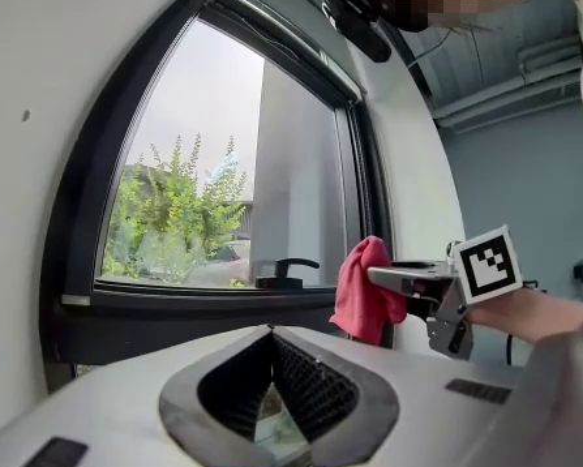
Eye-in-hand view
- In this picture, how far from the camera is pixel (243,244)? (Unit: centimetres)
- I'd say 44.2 centimetres.
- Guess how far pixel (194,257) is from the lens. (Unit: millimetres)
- Maybe 353 millimetres.
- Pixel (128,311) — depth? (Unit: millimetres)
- That's 176 millimetres.
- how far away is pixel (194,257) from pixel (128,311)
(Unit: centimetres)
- I'd say 18.2 centimetres.
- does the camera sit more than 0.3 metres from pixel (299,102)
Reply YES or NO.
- YES
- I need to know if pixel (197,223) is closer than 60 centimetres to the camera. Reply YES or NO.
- YES
